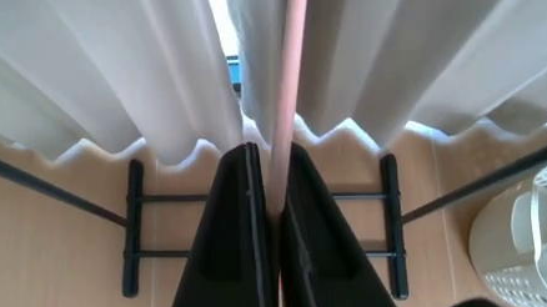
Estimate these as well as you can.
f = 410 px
Depth of the spot at pixel (98, 169) from the viewer? Round it. -> About 124cm
Estimate how far from the lens the spot at pixel (66, 80) is. Round it. -> About 81cm
180cm: is the spot at pixel (341, 187) farther than that from the camera? -> No
depth of the spot at pixel (407, 220)
Round it. -> About 106cm
What depth does the camera see the spot at pixel (472, 70) at? Round it. -> About 95cm
How far away does the spot at pixel (35, 280) sit from the point where this was shot? Round it. -> About 112cm
